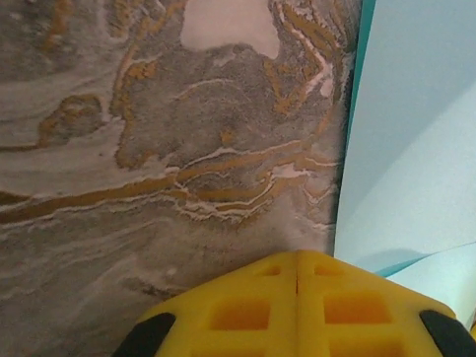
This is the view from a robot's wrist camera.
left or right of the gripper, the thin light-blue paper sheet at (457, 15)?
Right, as far as I can tell.
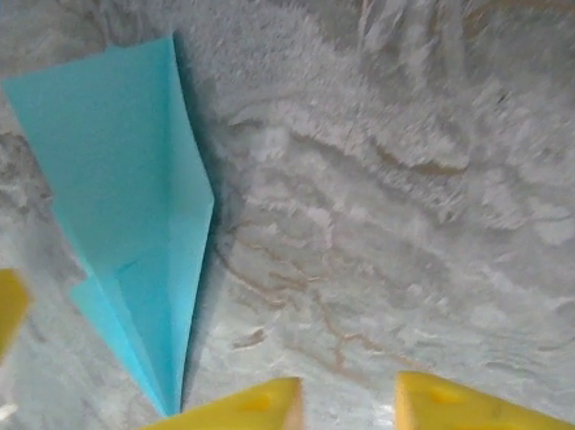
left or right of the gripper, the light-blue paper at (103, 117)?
Left, as far as I can tell.
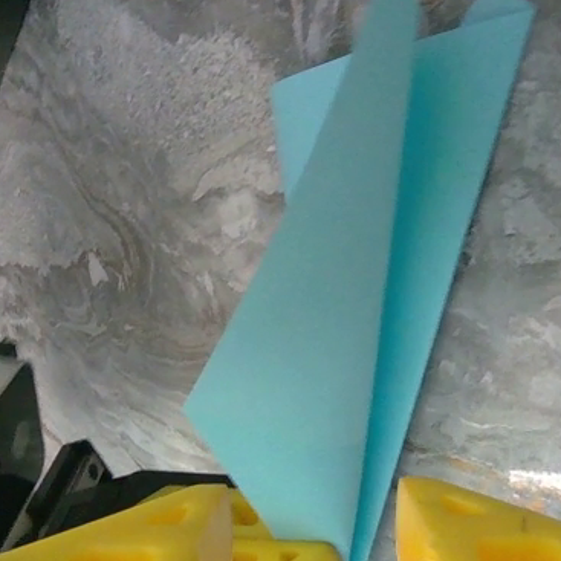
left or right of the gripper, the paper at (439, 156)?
Right, as far as I can tell.
